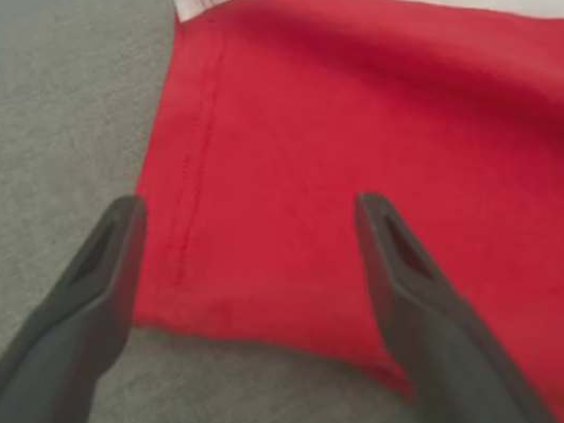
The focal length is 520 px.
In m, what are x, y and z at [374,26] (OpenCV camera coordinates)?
(0.030, -0.060, 0.166)

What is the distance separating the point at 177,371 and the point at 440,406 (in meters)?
0.084

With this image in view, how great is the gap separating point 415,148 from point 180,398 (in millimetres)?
97

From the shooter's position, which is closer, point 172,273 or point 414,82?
point 172,273

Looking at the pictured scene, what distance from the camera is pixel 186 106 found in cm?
17.3

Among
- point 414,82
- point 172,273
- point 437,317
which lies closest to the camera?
point 437,317

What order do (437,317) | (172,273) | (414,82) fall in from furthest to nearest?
1. (414,82)
2. (172,273)
3. (437,317)

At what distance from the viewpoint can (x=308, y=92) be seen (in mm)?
172

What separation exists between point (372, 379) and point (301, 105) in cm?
8.6

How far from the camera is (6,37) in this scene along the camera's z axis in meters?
0.229

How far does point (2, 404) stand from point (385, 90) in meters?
0.141

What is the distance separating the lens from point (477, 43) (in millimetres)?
159

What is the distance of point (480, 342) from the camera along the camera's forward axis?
72mm

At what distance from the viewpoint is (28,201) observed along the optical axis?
16.9 cm

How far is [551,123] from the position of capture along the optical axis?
150 millimetres

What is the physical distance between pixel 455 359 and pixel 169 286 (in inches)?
3.40

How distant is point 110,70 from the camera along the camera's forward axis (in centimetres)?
20.4

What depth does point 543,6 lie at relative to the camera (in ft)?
0.583

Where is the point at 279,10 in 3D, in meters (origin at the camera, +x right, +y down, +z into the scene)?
(-0.001, -0.072, 0.179)

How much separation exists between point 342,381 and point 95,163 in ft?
0.353

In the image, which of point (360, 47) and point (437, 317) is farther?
point (360, 47)

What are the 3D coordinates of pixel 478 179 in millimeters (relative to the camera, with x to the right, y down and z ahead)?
(56, -10, 150)

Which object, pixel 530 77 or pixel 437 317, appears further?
pixel 530 77
